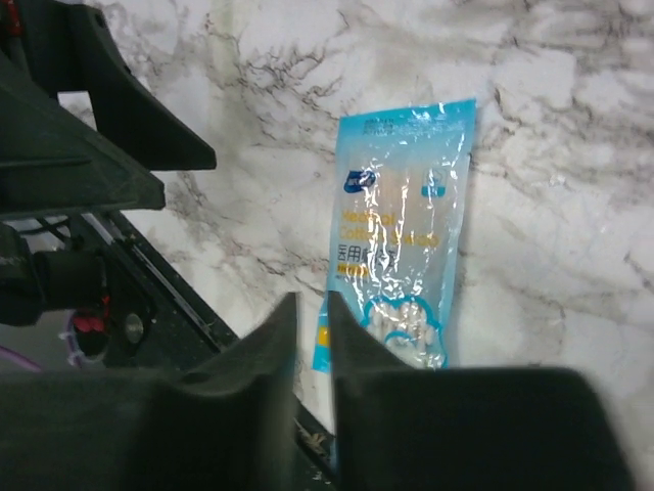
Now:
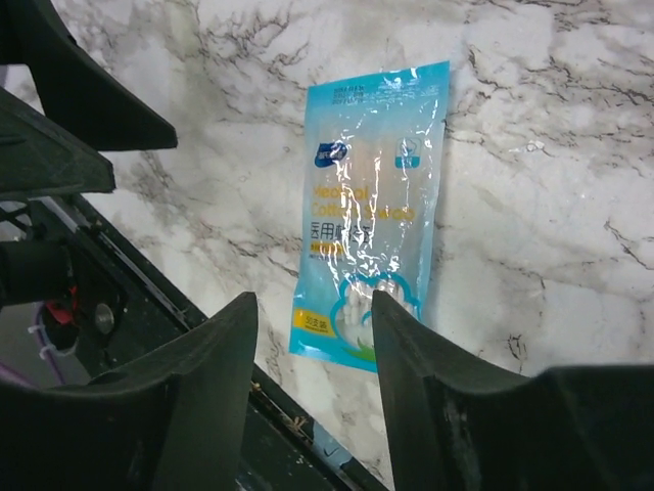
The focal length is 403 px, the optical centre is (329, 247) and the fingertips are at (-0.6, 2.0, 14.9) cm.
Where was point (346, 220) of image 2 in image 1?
[373, 244]
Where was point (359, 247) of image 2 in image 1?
[384, 270]
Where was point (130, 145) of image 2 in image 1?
[174, 166]
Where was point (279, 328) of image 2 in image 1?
[302, 345]
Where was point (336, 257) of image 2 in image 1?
[362, 279]
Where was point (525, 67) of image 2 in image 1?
[548, 106]
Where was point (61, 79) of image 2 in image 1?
[117, 106]
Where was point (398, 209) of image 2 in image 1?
[422, 235]
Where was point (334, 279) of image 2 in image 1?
[359, 300]
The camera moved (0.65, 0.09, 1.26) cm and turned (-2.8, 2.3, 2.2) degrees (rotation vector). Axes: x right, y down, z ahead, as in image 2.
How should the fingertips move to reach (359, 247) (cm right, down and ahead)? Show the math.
In image 1: (384, 270)
Lens distortion: small
Without the rotation = (384, 270) rotated by (2.8, -2.3, -2.2) degrees = (368, 248)
Parallax in x = 368 − 359 = 9 px, too small to triangulate
Depth ≈ 24.0 cm
Right of the camera = (x − centre x) × depth ÷ focal length = (359 − 329) × 24.0 ÷ 403 = 1.8 cm
Down from the camera = (y − centre y) × depth ÷ focal length = (247 − 247) × 24.0 ÷ 403 = 0.0 cm
From the fingertips = (right, down, depth) − fingertips = (1.8, 0.0, 24.0) − (-0.6, 2.0, 14.9) = (2.4, -2.0, 9.1) cm
If I closed now, would that point be between the fingertips? no
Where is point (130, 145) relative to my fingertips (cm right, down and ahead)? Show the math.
In image 1: (174, 166)
Lens distortion: small
Without the rotation = (174, 166) rotated by (2.8, -2.3, -2.2) degrees = (150, 150)
Parallax in x = 150 − 130 = 20 px
Pixels from centre = 150 − 329 = -179 px
Depth = (focal length × move right − pixels from centre × move ahead) ÷ parallax = (403 × 0.65 − (-179) × 1.26) ÷ 20 = (261.95 − (-225.54)) ÷ 20 = 487.49 ÷ 20 = 24.4 cm
Right of the camera ≈ -12.2 cm
Down from the camera ≈ -6.2 cm
From the fingertips = (right, down, depth) − fingertips = (-12.2, -6.2, 24.4) − (-0.6, 2.0, 14.9) = (-11.6, -8.2, 9.5) cm
If I closed now, would that point be between the fingertips? no
